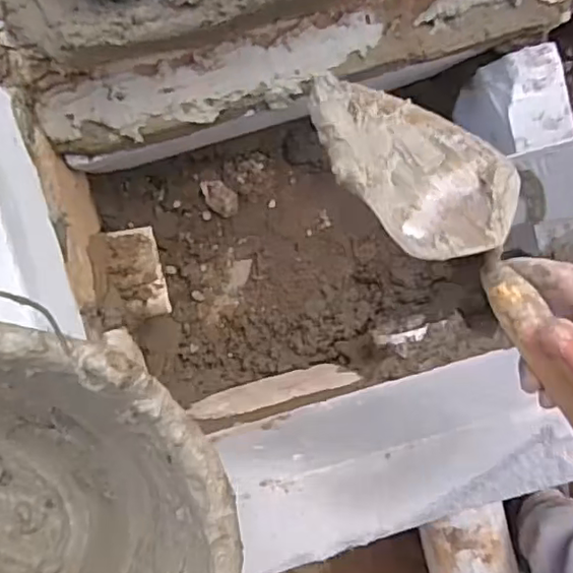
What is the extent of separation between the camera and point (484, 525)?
2.637ft

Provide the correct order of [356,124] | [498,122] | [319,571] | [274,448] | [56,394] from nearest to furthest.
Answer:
[56,394]
[356,124]
[274,448]
[498,122]
[319,571]

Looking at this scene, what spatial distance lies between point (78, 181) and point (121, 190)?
136 millimetres

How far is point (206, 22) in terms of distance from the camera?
627 millimetres

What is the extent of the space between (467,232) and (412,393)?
28.3 centimetres

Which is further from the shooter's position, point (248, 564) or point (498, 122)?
point (498, 122)

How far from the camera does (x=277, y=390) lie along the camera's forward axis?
2.795ft

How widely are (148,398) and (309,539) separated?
0.814 ft

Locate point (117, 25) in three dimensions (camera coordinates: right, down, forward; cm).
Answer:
(-16.4, -25.2, 60.2)

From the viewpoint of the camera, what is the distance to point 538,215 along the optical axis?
63.3 cm

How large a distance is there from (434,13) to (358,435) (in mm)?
467

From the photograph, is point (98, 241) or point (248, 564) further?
point (98, 241)

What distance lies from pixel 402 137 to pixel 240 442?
364 millimetres

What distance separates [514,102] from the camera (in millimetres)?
739

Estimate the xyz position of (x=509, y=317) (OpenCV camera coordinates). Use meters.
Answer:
(0.141, 0.020, 0.397)

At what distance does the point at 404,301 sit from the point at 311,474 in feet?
1.644

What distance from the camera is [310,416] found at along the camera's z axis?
65.9cm

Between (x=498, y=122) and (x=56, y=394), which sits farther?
(x=498, y=122)

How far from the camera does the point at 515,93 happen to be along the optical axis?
73.8cm

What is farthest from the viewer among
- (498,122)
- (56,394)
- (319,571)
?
(319,571)

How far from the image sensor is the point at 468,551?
0.799 metres

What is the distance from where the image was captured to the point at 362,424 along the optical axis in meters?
0.585

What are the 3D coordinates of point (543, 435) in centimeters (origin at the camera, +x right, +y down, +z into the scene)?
(21.4, 12.5, 52.6)
